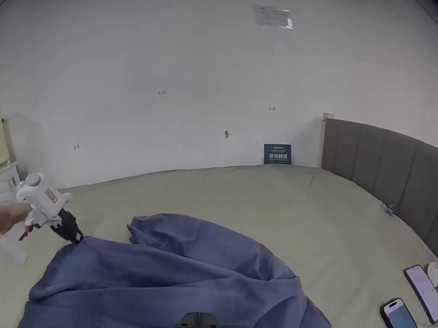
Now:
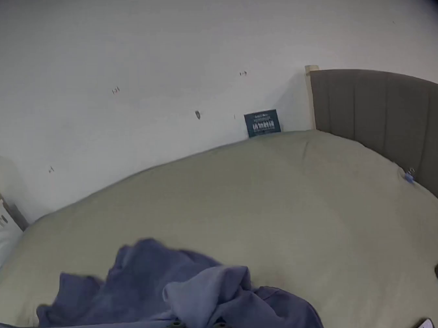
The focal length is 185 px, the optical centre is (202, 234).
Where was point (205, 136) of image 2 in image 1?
[227, 154]
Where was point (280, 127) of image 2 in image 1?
[291, 161]
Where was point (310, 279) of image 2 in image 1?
[314, 259]
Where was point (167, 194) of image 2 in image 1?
[195, 192]
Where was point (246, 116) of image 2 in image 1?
[266, 145]
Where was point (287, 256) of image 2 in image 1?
[297, 244]
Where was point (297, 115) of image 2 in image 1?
[308, 153]
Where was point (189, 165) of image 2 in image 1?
[212, 174]
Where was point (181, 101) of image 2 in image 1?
[214, 119]
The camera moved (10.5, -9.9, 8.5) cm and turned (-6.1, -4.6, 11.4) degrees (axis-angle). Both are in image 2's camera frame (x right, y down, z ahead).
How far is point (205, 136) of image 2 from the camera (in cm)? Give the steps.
Match in image 1: (227, 154)
Lens distortion: too large to triangulate
Depth by eye ≈ 85.6 cm
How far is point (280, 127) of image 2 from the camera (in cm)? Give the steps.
Match in image 1: (291, 161)
Lens distortion: too large to triangulate
Depth by eye ≈ 81.2 cm
